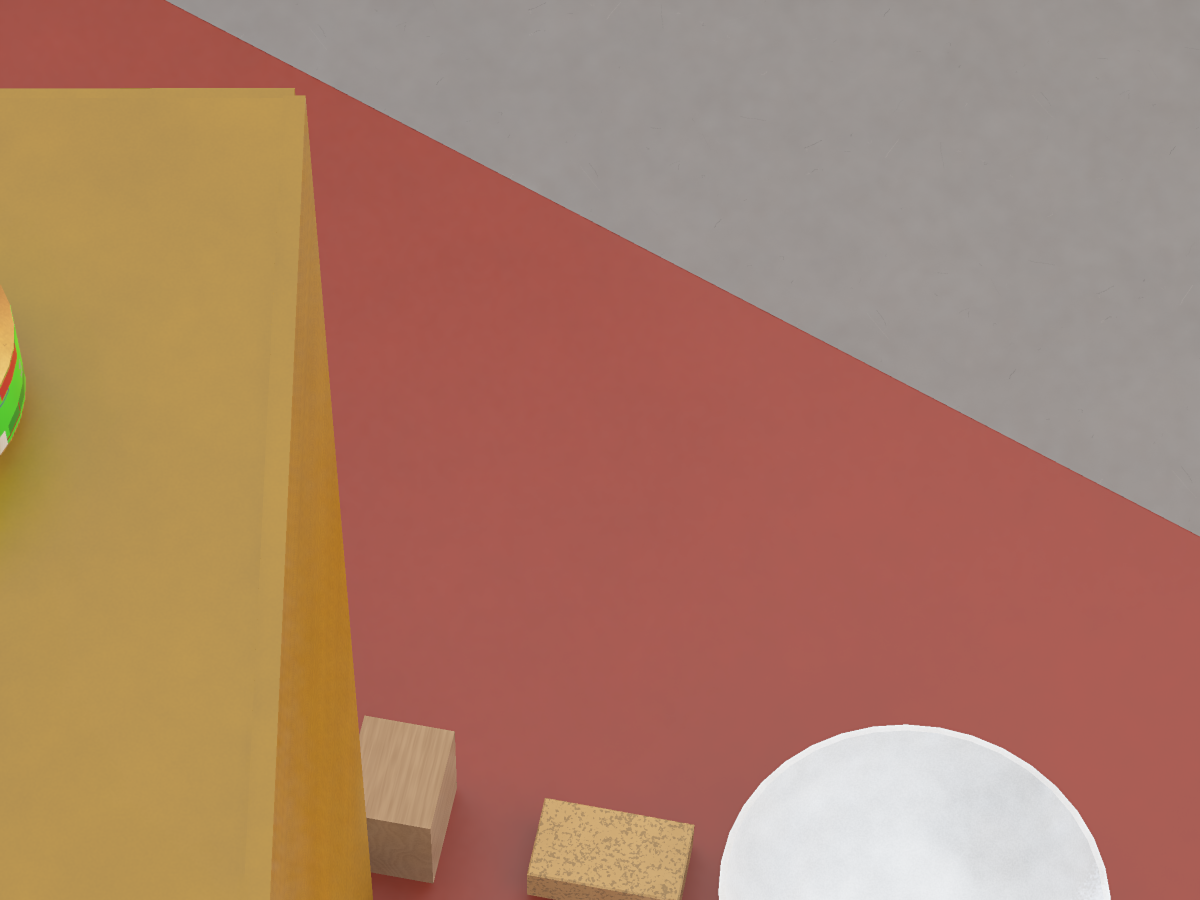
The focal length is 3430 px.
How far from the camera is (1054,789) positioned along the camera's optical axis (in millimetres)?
1515

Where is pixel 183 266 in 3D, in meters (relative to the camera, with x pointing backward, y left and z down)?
(-1.036, 0.126, -0.055)

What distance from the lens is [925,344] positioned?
2558 mm

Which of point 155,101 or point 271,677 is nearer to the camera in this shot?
point 271,677

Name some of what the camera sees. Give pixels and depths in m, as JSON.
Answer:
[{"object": "block", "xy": [407, 795], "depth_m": 1.512}]

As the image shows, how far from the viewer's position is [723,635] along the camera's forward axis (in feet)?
5.320

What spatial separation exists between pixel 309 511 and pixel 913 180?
1611 mm

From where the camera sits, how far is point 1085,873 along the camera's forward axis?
4.931 feet

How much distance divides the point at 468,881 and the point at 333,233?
377 millimetres

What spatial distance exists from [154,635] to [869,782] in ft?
2.096

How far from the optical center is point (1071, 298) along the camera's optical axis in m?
2.585

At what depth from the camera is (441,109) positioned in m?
2.680

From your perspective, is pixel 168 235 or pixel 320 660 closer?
pixel 168 235

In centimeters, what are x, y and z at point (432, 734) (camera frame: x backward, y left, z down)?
(-152.9, 7.5, 12.7)

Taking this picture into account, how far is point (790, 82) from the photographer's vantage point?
2701 mm

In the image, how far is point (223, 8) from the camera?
2735 mm

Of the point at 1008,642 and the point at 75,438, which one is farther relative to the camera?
the point at 1008,642

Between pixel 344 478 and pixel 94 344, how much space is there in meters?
0.652
